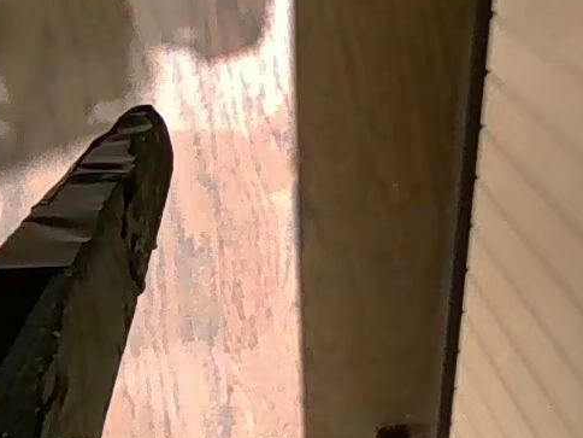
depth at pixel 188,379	18.3 inches
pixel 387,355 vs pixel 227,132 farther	Pixel 387,355
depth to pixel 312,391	19.1 inches
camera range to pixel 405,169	16.5 inches
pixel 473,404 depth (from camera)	12.6 inches
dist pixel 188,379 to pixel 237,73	7.3 inches
